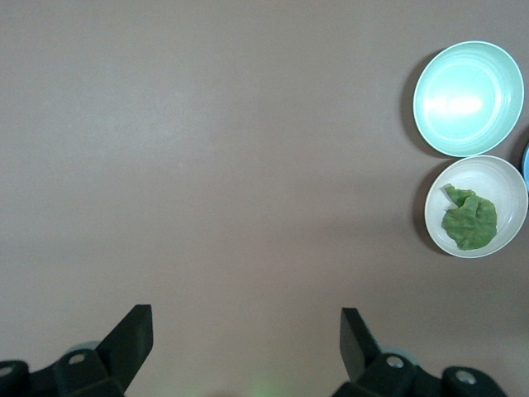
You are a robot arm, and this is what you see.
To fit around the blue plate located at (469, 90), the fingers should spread 20.0 cm.
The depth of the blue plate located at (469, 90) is 57.9 cm.
